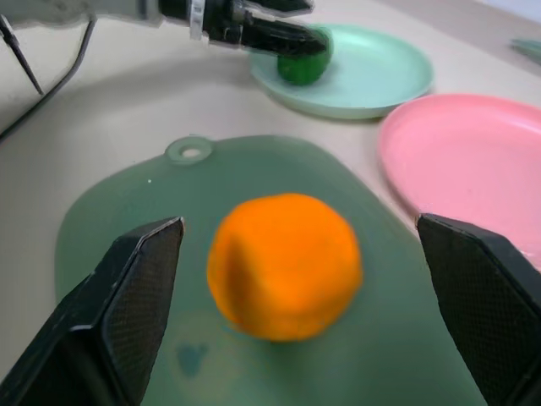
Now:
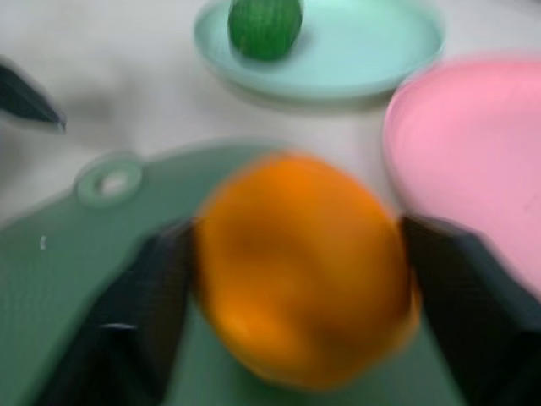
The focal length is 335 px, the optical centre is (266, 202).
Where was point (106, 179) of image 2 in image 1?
[187, 151]
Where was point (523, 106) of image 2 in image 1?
[483, 131]
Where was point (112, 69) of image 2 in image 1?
[187, 81]
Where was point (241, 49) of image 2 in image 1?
[284, 77]
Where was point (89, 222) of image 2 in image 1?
[177, 173]
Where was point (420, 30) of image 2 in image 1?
[417, 74]
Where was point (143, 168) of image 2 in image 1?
[212, 144]
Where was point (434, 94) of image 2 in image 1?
[419, 118]
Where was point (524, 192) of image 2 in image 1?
[470, 184]
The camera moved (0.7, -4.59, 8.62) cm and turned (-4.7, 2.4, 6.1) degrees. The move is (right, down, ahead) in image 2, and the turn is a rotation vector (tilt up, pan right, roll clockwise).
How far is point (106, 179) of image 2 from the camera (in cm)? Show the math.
In image 1: (187, 151)
Lens distortion: small
With the camera's turn undone = (187, 151) rotated by (4.7, -2.4, -6.1) degrees = (164, 132)
Disparity in x = 164 − 106 = 58 px
Pixels from centre = 164 − 266 = -102 px
Depth = (focal length × move right − pixels from centre × move ahead) ÷ disparity = (335 × 0.7 − (-102) × 8.62) ÷ 58 = (234.5 − (-879.24)) ÷ 58 = 1113.74 ÷ 58 = 19.2 cm
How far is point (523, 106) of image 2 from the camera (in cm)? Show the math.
In image 1: (483, 131)
Lens distortion: small
With the camera's turn undone = (483, 131) rotated by (4.7, -2.4, -6.1) degrees = (458, 82)
Disparity in x = 458 − 523 = -65 px
Pixels from centre = 458 − 266 = 192 px
Depth = (focal length × move right − pixels from centre × move ahead) ÷ disparity = (335 × 0.7 − 192 × 8.62) ÷ (-65) = (234.5 − 1655.04) ÷ (-65) = -1420.54 ÷ (-65) = 21.9 cm
